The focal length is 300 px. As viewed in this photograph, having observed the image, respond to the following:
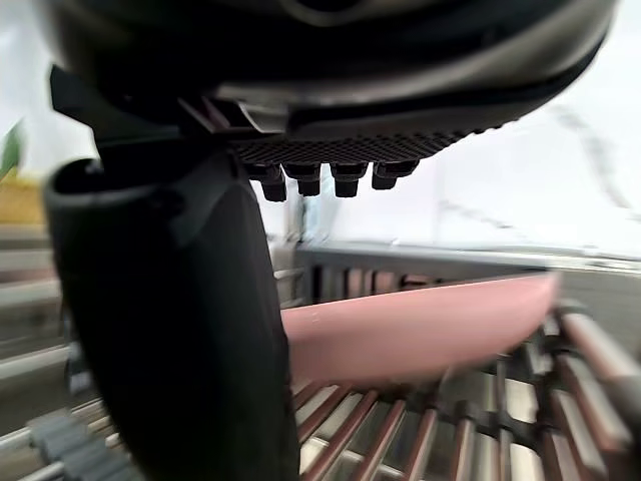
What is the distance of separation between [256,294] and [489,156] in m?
0.368

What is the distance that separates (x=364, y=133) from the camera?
0.068 m

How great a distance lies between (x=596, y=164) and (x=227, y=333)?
0.400 m

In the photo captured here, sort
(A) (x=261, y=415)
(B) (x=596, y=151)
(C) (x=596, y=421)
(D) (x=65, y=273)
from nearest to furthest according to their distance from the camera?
1. (D) (x=65, y=273)
2. (A) (x=261, y=415)
3. (C) (x=596, y=421)
4. (B) (x=596, y=151)

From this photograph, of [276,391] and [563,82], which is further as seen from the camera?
[276,391]

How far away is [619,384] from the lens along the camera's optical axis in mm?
113

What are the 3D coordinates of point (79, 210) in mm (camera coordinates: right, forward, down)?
(-41, 50, -6)

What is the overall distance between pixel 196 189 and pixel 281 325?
0.051 metres

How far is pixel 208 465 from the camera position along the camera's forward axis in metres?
0.074

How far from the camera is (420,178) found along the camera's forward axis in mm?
394

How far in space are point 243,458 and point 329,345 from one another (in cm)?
7.9

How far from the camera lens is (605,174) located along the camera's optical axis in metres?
0.308

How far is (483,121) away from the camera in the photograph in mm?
65

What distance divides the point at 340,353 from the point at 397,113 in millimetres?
126

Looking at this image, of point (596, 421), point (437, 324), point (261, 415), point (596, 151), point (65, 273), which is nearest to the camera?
point (65, 273)

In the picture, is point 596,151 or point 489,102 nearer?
point 489,102

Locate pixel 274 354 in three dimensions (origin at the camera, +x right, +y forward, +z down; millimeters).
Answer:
(-15, 84, 30)

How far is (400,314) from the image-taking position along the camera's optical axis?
16.1cm

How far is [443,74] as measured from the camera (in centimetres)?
5.4

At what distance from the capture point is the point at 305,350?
0.498 ft

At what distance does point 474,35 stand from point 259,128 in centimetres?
4.2

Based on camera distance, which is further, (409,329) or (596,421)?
(409,329)

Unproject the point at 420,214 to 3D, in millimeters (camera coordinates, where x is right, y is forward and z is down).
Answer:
(121, 395, -39)
